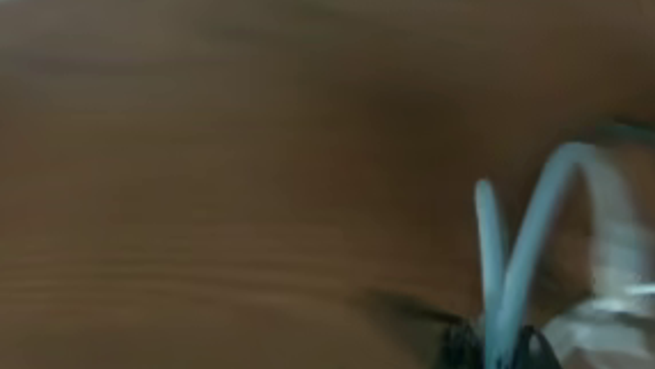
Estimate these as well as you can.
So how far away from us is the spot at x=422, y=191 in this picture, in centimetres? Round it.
50 cm

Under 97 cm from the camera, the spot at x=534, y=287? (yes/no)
yes

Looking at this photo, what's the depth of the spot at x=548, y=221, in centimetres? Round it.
44 cm

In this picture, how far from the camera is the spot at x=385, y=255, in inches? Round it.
20 in

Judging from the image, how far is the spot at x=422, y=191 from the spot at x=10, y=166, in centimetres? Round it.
42 cm

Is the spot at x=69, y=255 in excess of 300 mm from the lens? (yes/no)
yes

